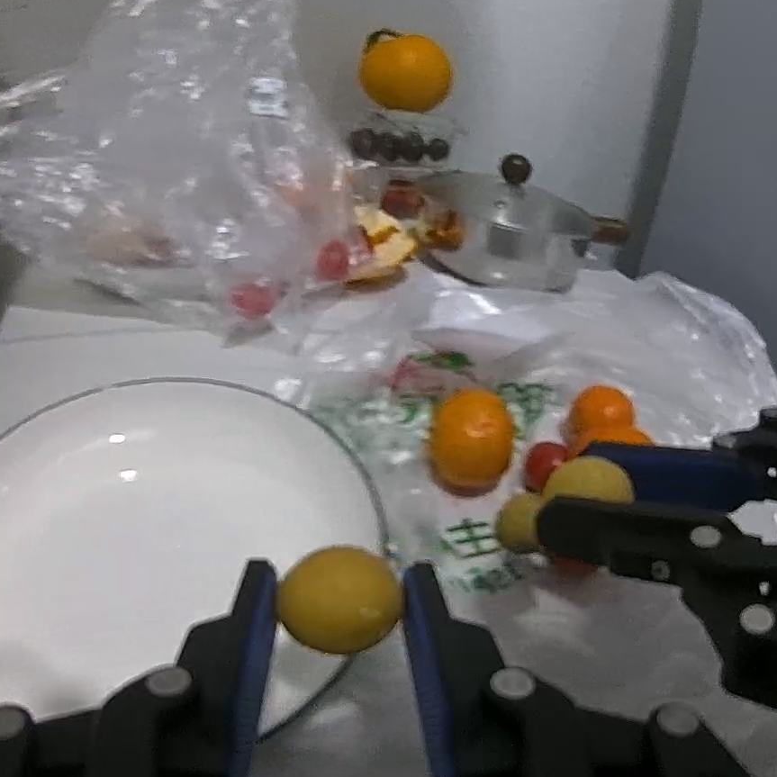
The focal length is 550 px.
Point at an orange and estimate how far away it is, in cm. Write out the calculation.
Position in the image: (471, 435)
Edges: (471, 389), (471, 492)
Apparent span = 492 - 389 = 103 px
Physical span ~ 4.6 cm
Distance = focal length * physical span / apparent span = 550 * 4.6 / 103 = 24.6 cm
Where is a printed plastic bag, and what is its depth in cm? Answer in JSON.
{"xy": [176, 171], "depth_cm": 29.5}
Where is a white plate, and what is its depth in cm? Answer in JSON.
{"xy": [111, 525], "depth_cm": 21.5}
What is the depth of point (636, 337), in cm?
27.4
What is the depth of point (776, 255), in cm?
44.0
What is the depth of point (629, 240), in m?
0.877
